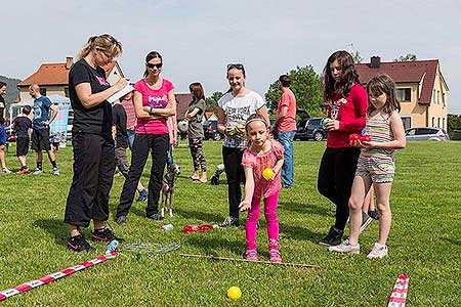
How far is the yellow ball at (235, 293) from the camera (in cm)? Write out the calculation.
Edges: (226, 293), (242, 293)
Physical size ≈ 11.0 cm
Size in the image = 242 − 226 = 16 px
Focal length ≈ 570 px
Depth = focal length × physical size ÷ size in the image = 570 × 11.0 ÷ 16 = 391.9 cm
